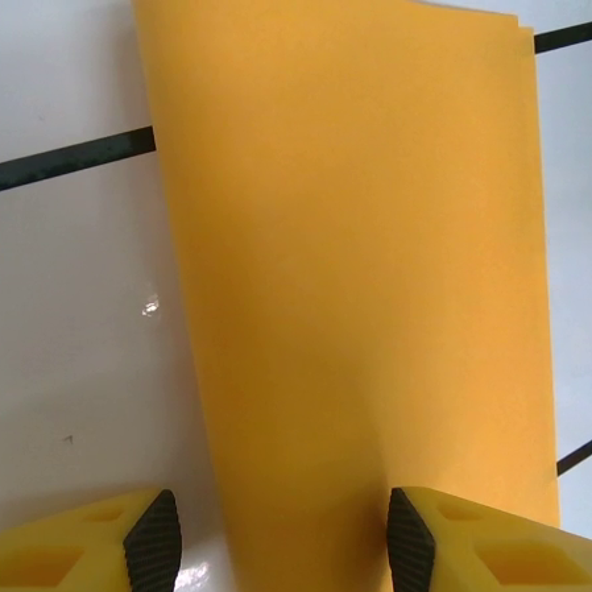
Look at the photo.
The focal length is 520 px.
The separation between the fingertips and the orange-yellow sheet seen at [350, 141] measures 0.068 metres.
